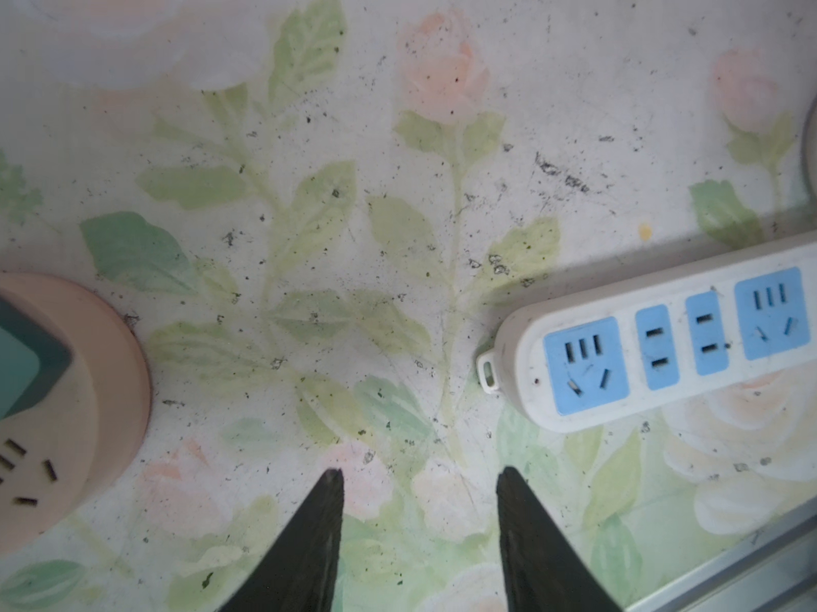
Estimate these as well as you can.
Depth reading at the round pink socket block at [49, 423]? Answer in a sentence.
From the lens, the round pink socket block at [49, 423] is about 126 mm away.

The gripper needs to line up with the round pink socket block at [49, 423]; what side-to-side move does that take? Answer in a sentence.
The arm's lateral step to align the jaws with the round pink socket block at [49, 423] is 137 mm to the left.

